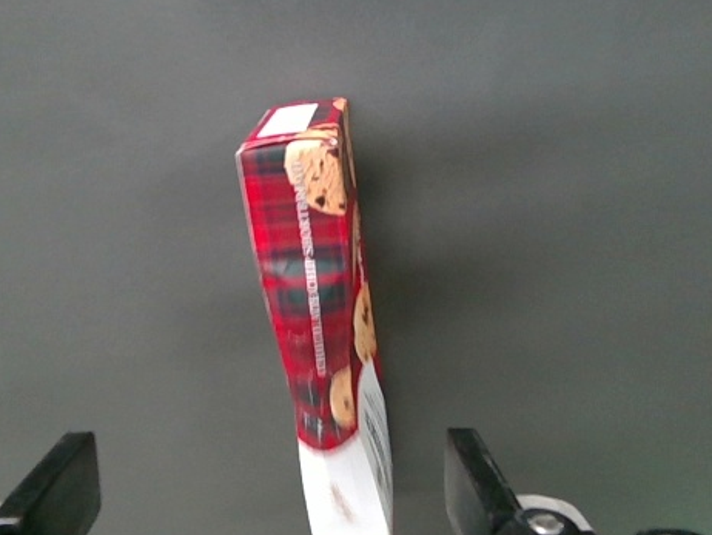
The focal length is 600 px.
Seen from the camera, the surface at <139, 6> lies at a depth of 0.304 m.
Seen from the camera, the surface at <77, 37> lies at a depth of 0.309 m.
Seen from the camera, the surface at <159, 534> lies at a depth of 0.456 m.
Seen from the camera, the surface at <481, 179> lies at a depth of 0.356 m.
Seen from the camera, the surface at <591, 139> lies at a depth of 0.349 m.
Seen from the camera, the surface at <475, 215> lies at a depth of 0.366 m.
